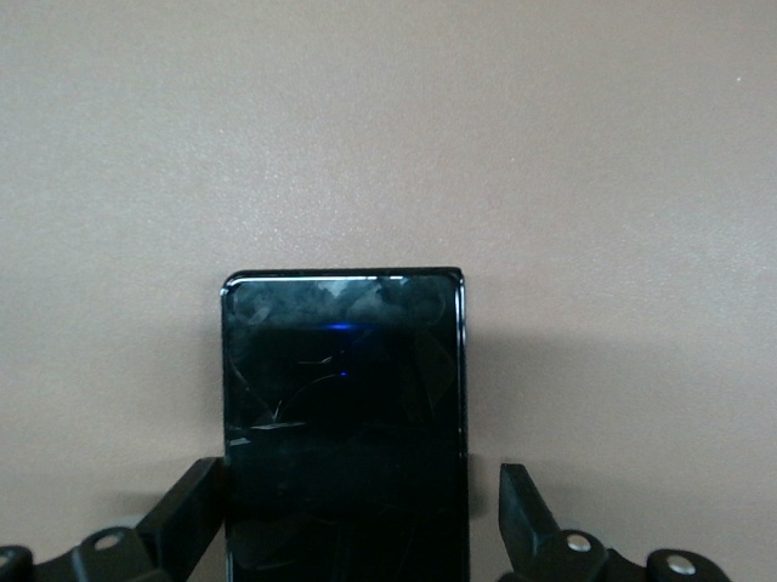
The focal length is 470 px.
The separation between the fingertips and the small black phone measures 4.3 centimeters.
